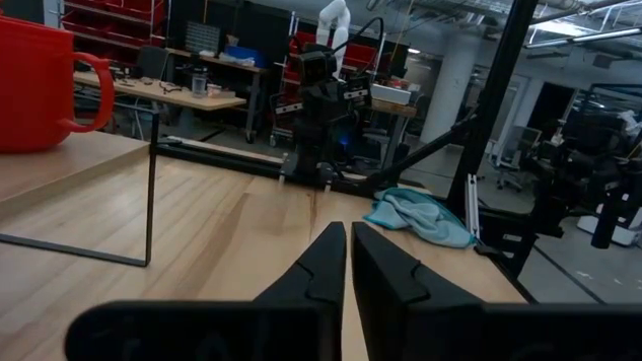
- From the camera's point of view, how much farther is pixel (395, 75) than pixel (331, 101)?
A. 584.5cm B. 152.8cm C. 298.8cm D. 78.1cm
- C
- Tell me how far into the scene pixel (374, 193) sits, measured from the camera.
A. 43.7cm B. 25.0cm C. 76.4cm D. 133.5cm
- C
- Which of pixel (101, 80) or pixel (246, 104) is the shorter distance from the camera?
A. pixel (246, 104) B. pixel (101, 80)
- B
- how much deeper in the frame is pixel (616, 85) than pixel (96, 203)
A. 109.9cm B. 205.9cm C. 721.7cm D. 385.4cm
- D
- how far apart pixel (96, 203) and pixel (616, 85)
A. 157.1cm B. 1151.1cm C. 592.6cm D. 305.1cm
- C
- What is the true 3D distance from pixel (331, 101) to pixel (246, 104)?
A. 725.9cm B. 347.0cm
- B
